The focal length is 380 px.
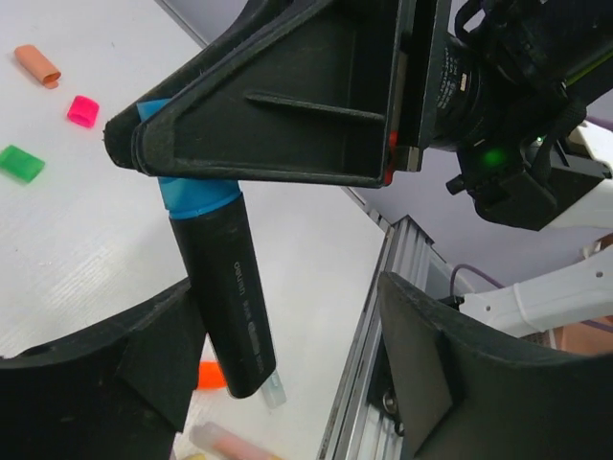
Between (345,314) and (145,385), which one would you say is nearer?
(145,385)

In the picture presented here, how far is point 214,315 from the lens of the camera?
125mm

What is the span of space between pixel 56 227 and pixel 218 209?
32.6 centimetres

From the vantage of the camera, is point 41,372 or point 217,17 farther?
point 217,17

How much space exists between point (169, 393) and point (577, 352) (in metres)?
0.754

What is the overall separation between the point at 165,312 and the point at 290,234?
46.0 cm

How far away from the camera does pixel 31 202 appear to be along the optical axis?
351 millimetres

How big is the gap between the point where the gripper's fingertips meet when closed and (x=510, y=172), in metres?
0.141

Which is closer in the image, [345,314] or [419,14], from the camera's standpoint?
[419,14]

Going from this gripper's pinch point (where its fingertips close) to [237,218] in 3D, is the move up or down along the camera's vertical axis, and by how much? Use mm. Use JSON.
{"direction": "up", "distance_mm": 21}

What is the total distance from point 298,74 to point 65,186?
0.355m

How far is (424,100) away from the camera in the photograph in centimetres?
14.1

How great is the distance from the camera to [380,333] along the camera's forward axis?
568 millimetres

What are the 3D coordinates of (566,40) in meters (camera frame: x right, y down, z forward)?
(0.112, -0.085, 0.161)

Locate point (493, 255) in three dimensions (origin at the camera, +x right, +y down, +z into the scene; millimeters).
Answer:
(386, 42, 779)

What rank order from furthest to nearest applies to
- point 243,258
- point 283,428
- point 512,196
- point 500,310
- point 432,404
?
1. point 500,310
2. point 283,428
3. point 512,196
4. point 243,258
5. point 432,404

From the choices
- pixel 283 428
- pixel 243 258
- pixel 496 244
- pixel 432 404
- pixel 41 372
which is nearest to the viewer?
pixel 41 372

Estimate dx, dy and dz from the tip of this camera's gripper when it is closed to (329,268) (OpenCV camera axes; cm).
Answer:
(3.8, 3.5, 43.1)

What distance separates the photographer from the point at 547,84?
181 millimetres

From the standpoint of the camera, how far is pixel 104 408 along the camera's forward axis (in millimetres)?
69

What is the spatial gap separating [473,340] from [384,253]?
2.069 feet

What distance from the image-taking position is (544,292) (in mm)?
412

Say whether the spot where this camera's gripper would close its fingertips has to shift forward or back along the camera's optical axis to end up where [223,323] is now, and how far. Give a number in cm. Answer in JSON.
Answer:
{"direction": "back", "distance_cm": 2.4}

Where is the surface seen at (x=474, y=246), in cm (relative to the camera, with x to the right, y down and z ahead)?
(34.6, 2.4, 78.2)

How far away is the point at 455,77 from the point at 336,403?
1.370 ft

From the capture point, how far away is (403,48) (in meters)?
0.139

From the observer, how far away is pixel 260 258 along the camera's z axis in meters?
0.501
